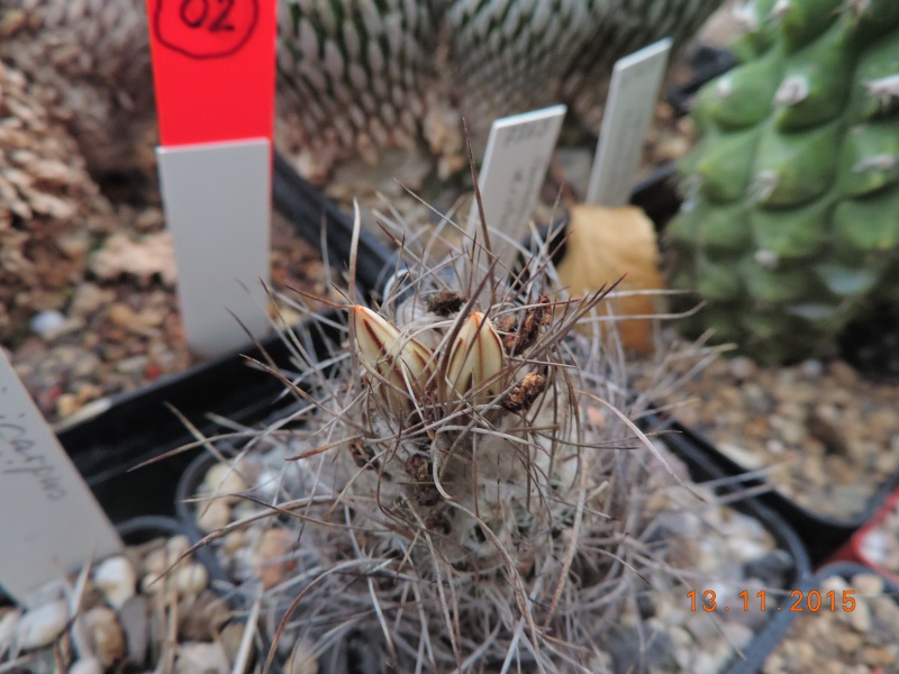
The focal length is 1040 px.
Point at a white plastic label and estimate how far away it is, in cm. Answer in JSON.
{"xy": [219, 239], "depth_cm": 21.0}
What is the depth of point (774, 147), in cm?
21.9
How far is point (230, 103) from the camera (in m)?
0.196
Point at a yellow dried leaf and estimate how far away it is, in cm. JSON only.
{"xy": [614, 261], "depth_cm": 24.0}
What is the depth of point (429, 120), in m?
0.256
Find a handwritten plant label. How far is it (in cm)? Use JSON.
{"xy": [627, 124], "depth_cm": 24.2}
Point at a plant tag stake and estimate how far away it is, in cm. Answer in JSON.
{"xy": [515, 176], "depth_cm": 21.2}
